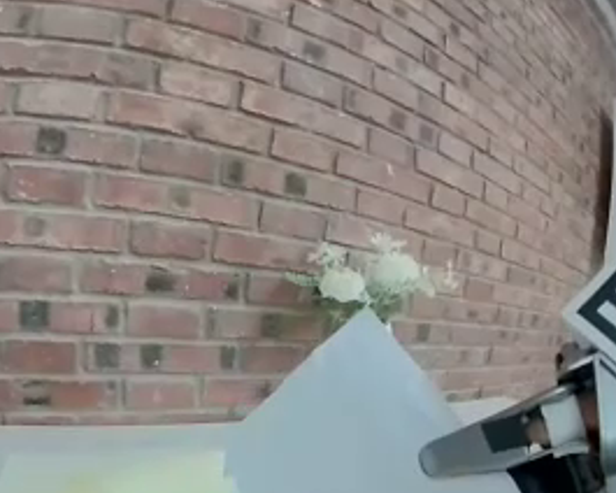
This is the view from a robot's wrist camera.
The point at (533, 110) is more remote from the camera than the point at (426, 303) by 8 in.
The point at (486, 61) sits 33 in from the camera.
The real-world distance between the point at (549, 417) and the point at (486, 61) is approximately 37 in.
Measured in 3D, the distance from the point at (533, 110) to the point at (152, 387) is 47 in.
